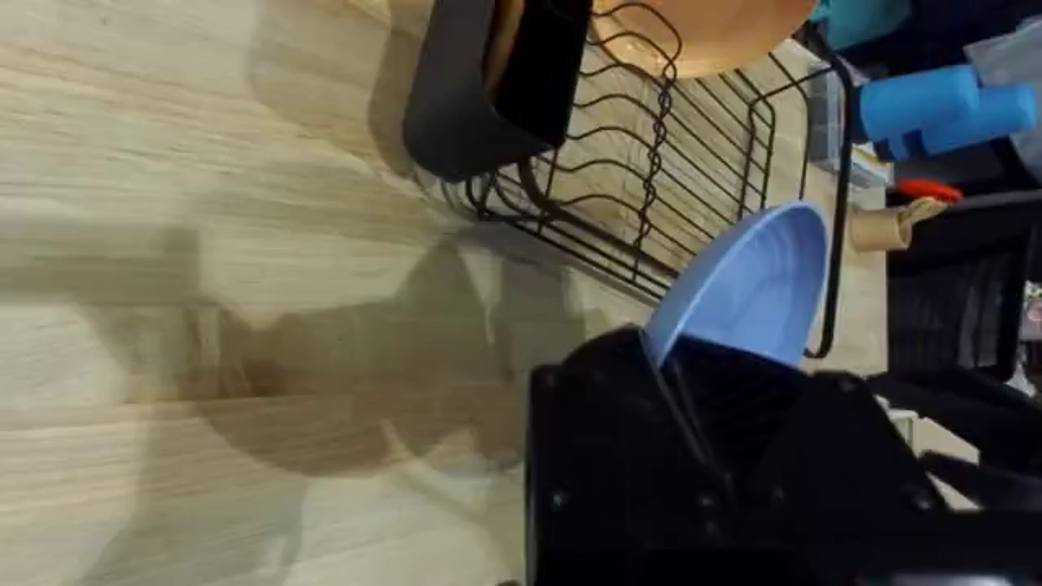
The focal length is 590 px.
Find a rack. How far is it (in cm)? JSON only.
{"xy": [630, 196], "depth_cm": 52.1}
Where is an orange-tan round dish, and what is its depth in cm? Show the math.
Position in the image: (728, 30)
Endpoints: (601, 39), (783, 39)
Size in pixels = 783 - 601 = 182 px
Real size ~ 15.1 cm
Distance = focal length * real size / size in pixels = 590 * 15.1 / 182 = 49.0 cm
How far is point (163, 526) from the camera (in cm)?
28.6
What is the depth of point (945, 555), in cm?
11.1
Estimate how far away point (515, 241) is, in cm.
43.6
